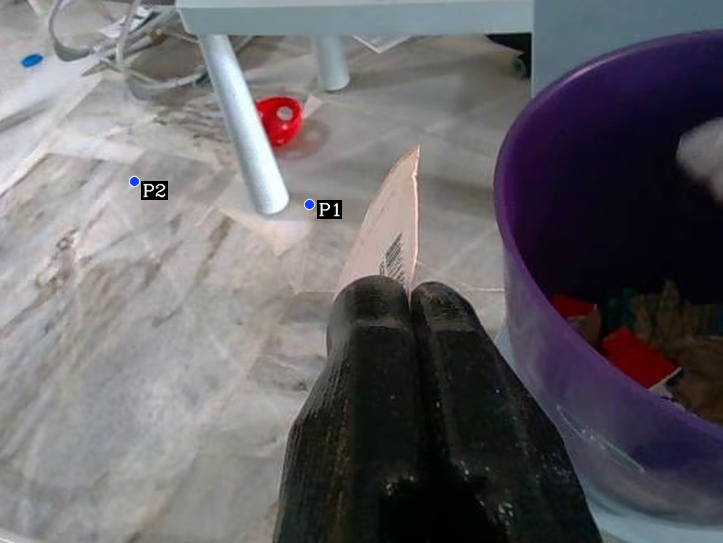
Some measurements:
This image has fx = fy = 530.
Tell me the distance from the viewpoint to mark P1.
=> about 115 centimetres
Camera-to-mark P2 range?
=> about 130 centimetres
